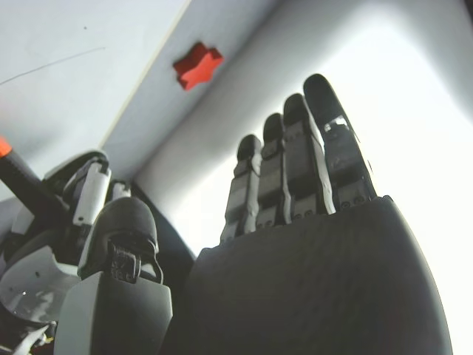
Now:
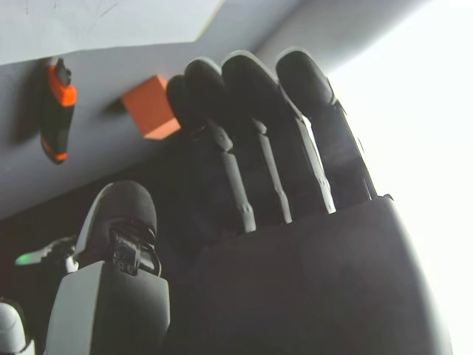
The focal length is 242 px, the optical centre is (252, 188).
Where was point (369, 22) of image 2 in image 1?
[230, 136]
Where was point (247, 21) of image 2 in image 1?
[131, 147]
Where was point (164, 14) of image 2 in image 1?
[44, 171]
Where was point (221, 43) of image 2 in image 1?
[112, 165]
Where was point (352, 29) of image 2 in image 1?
[220, 141]
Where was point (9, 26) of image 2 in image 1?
out of view
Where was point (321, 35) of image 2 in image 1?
[199, 145]
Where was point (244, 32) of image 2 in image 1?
[133, 152]
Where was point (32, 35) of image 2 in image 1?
out of view
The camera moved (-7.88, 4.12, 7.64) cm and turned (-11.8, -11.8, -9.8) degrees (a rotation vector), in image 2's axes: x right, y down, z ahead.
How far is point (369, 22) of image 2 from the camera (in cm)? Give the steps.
In image 1: (230, 136)
Lens distortion: small
With the camera's turn undone = (230, 136) rotated by (11.8, 11.8, 9.8) degrees = (295, 81)
Parallax in x = 295 - 369 = -74 px
Pixels from centre = 295 - 252 = 43 px
Depth = (focal length · move right - pixels from centre · move ahead) / parallax = (242 · (-7.88) - 43 · 7.64) / (-74) = (-1906.96 - 328.52) / (-74) = -2235.48 / (-74) = 30.2 cm
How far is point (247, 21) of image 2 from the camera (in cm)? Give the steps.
In image 1: (131, 147)
Lens distortion: small
With the camera's turn undone = (131, 147) rotated by (11.8, 11.8, 9.8) degrees = (195, 82)
Parallax in y = 82 - 21 = 61 px
Pixels from centre = 82 - 188 = -106 px
Depth = (focal length · move down - pixels from centre · move ahead) / parallax = (242 · 4.12 - (-106) · 7.64) / 61 = (997.04 - (-809.84)) / 61 = 1806.88 / 61 = 29.6 cm
